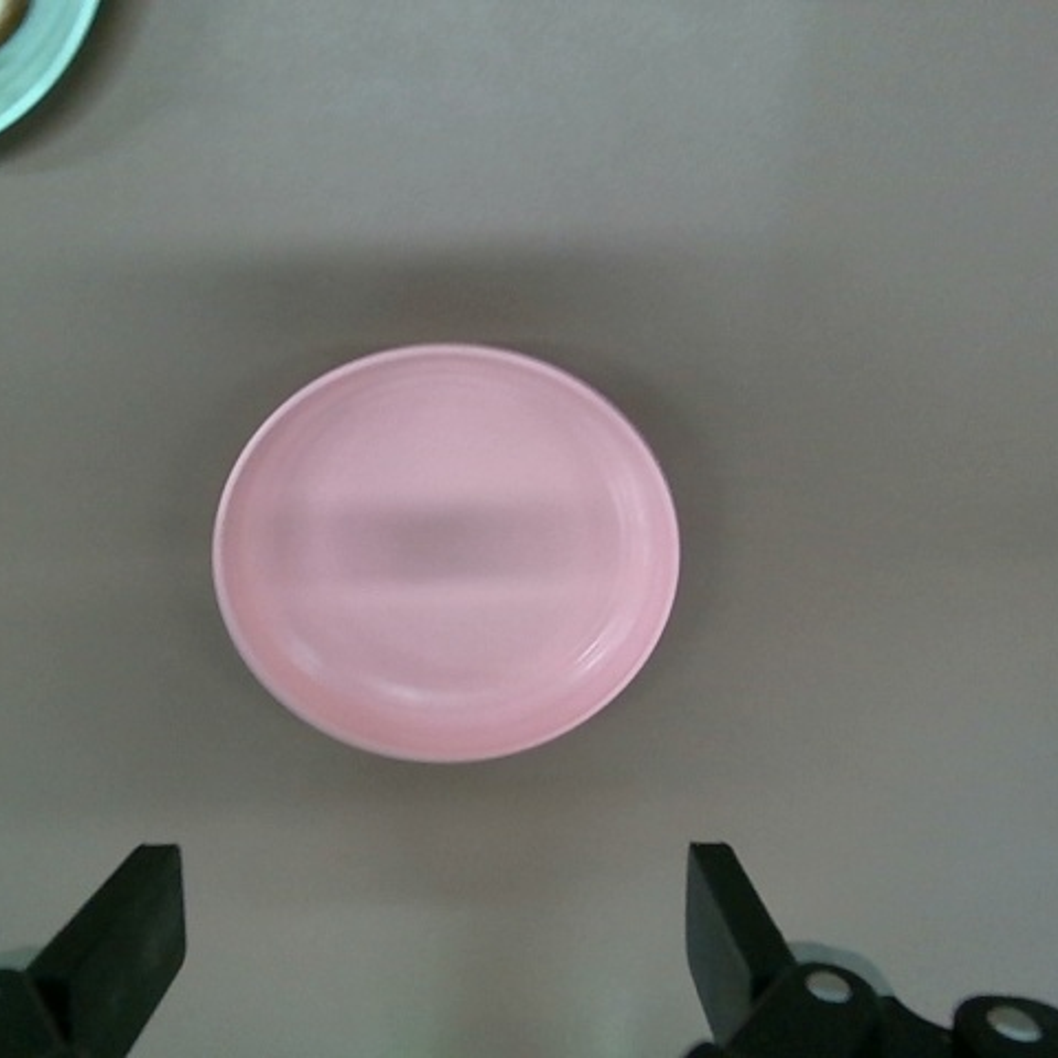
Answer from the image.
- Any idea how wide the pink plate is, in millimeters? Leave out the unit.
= 199
